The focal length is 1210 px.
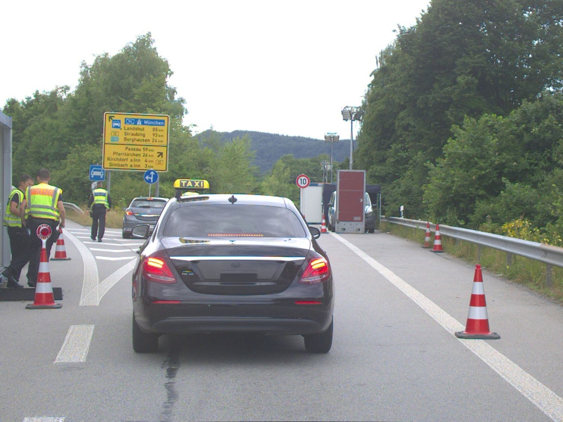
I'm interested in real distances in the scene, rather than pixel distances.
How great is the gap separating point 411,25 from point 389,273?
31.7 meters

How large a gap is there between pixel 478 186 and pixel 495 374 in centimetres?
2397

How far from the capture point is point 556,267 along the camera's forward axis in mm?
20776

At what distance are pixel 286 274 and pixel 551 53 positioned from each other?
42087mm

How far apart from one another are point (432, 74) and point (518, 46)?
4496 millimetres

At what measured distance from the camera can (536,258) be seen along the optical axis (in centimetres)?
2132

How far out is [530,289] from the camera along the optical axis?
19496 millimetres

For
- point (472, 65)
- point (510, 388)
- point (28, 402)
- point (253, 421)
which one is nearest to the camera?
point (253, 421)

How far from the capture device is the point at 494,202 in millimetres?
32992

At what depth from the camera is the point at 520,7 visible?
5027 centimetres

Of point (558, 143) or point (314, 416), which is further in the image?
point (558, 143)

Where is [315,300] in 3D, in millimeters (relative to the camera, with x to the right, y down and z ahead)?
(279, 743, 10029)

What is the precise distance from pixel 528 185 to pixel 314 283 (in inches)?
801

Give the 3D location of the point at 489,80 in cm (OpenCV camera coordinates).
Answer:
(856, -532, 4949)

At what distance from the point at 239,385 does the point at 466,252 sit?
2214 cm

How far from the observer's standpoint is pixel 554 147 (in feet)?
110

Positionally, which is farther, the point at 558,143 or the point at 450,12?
the point at 450,12

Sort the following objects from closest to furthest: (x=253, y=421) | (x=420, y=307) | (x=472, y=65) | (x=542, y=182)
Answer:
(x=253, y=421)
(x=420, y=307)
(x=542, y=182)
(x=472, y=65)

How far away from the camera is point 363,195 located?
2012 inches

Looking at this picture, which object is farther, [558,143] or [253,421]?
[558,143]

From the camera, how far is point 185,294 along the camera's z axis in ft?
33.2

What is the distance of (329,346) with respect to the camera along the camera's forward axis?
35.8 feet

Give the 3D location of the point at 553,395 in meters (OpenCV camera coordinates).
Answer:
(2.06, 1.38, 9.12)
